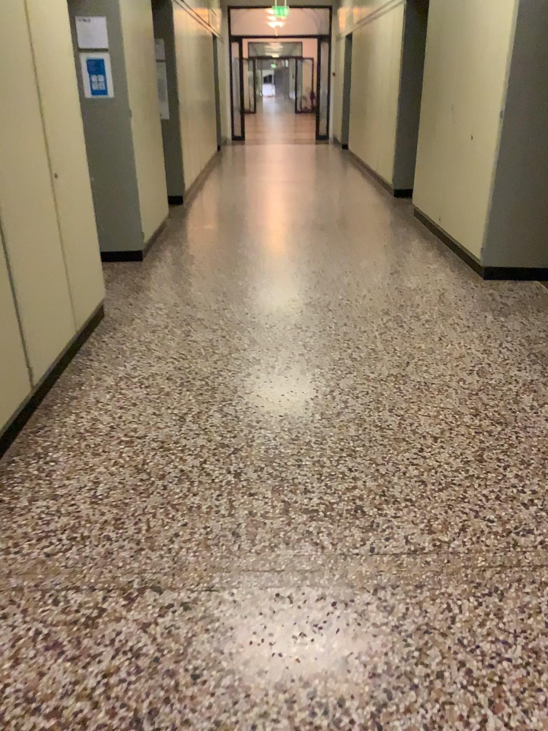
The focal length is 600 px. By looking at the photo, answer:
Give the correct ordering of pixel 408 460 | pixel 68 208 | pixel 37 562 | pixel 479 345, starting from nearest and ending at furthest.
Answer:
pixel 37 562
pixel 408 460
pixel 68 208
pixel 479 345

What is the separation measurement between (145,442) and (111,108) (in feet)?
10.5

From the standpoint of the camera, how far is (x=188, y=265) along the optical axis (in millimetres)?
4762

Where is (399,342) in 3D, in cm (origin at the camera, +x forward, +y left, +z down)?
(340, -71, -8)

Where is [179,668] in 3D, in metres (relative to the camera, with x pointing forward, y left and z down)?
(1.54, 0.24, 0.79)

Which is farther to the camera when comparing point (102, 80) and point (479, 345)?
point (102, 80)

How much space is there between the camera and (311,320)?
3727mm

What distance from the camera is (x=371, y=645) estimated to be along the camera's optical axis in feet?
5.26

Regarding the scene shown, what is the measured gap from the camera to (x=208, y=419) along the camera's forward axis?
2.66 metres

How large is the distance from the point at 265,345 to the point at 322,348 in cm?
32

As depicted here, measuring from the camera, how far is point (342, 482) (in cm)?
225

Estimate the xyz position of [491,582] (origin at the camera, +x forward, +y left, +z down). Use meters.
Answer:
(1.79, -0.65, 0.67)

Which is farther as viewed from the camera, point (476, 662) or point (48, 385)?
point (48, 385)

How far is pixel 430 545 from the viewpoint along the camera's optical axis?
6.35 feet

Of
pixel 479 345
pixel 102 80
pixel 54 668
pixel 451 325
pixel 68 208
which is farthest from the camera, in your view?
pixel 102 80

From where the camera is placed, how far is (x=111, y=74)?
4.56 meters

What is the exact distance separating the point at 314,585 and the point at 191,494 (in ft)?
1.97

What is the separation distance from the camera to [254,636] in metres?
1.62

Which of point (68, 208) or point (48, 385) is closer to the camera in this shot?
point (48, 385)

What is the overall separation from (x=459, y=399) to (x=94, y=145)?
3.41 metres

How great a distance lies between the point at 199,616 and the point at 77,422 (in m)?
1.22

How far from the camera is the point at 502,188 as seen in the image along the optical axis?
420 centimetres

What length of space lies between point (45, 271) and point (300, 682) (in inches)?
82.6
